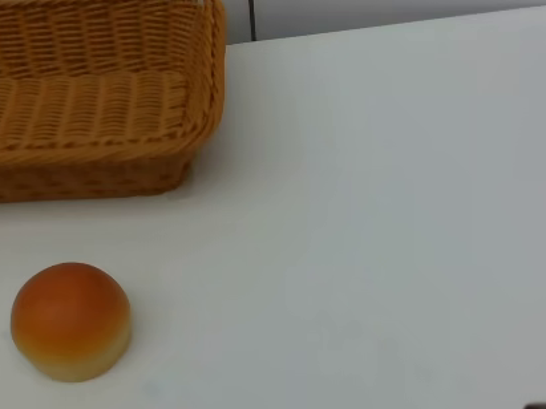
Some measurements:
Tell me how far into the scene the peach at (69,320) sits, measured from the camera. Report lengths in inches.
16.5 in
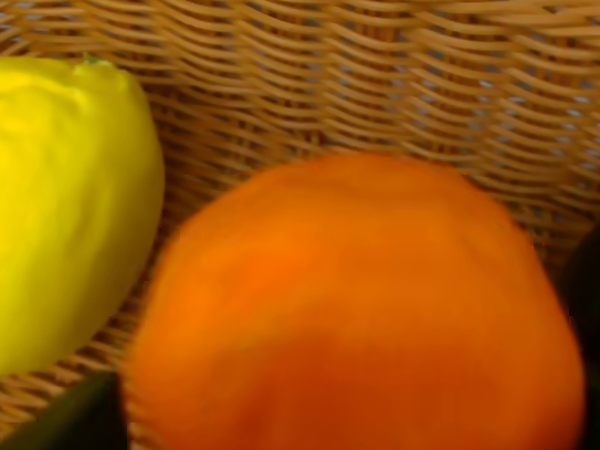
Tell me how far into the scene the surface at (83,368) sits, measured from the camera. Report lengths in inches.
8.8 in
